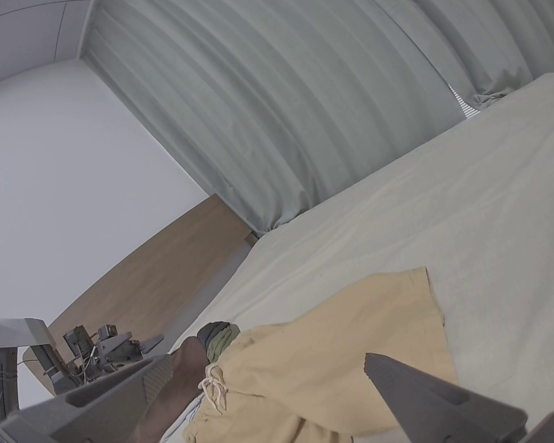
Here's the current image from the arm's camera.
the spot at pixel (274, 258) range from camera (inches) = 35.6
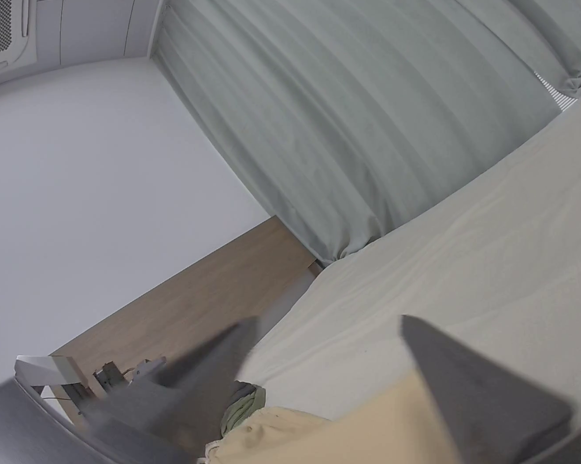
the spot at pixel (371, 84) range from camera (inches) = 30.1
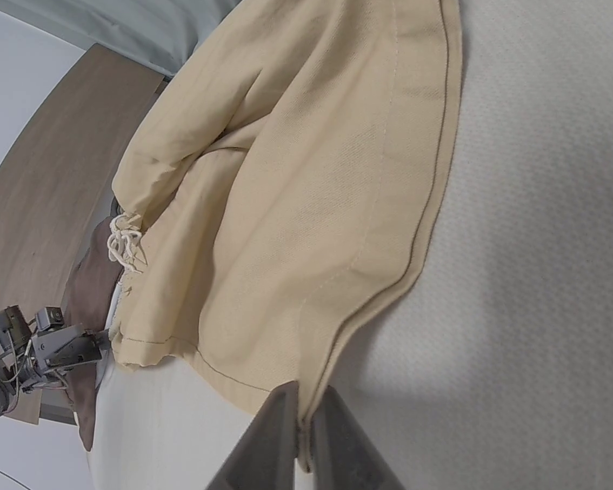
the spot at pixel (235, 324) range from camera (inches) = 5.2
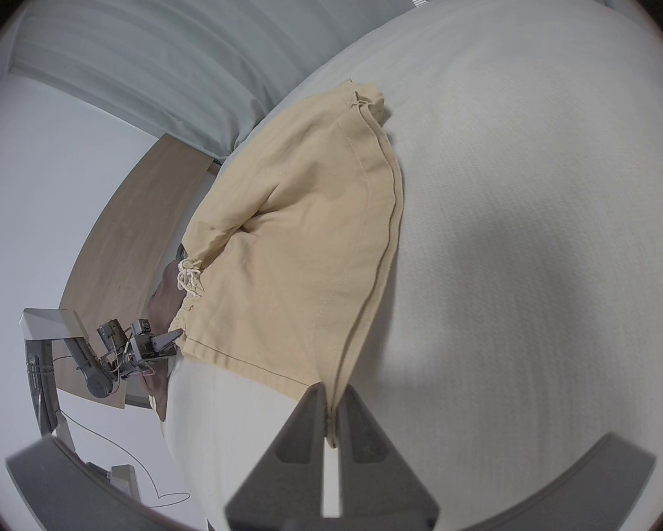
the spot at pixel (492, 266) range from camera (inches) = 2.8
